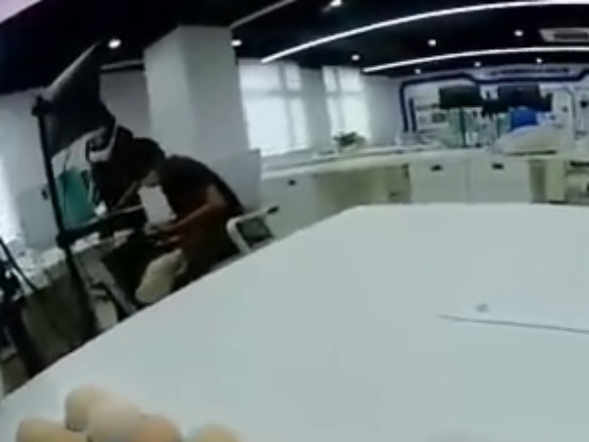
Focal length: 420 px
Find out if the spot at 98,36 is farther than 200 cm from the camera
yes
Between the spot at 231,106 and the spot at 377,279, which is at greater depth?
the spot at 231,106
Which would the camera see as farther away: the spot at 522,156 or the spot at 180,68?
the spot at 180,68
Compute the depth of the spot at 128,104 in camera coordinates.
486 cm
Is the spot at 305,311 less than 90 cm out from the lens?
yes
